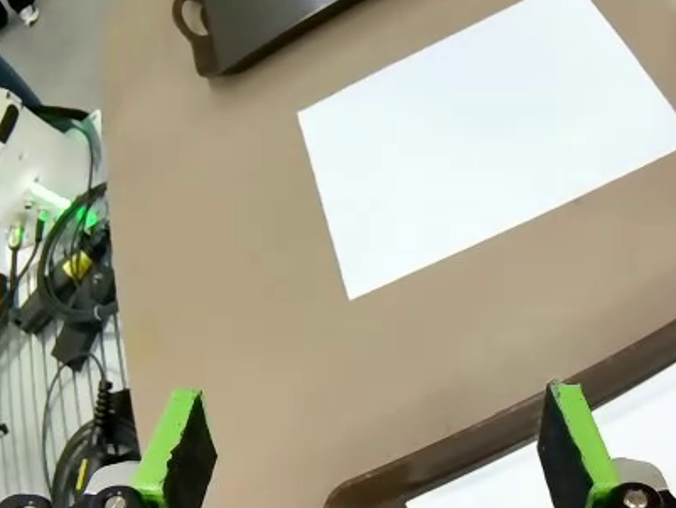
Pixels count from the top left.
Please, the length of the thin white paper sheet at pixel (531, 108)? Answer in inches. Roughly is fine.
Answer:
12
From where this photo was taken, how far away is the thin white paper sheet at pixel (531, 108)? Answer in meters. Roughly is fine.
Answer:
0.49
